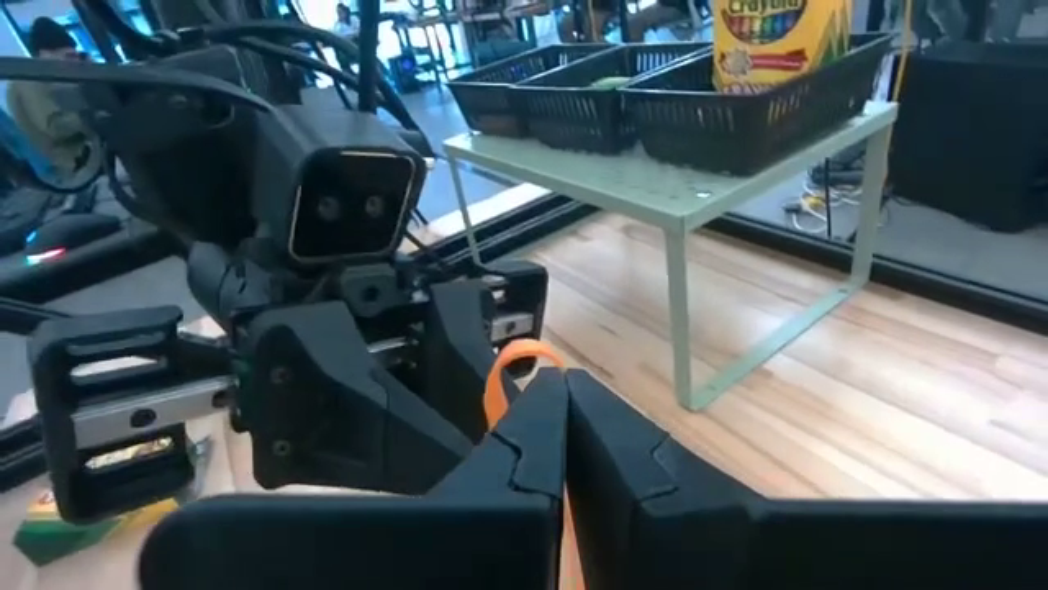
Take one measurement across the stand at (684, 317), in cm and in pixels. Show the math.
Actual size ≈ 17.0 cm
Edge pixels: (673, 168), (692, 410)
Apparent size = √((692 - 673)² + (410 - 168)²) = 243 px
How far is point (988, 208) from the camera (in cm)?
189.5
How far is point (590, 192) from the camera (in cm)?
36.7
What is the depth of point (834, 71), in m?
0.323
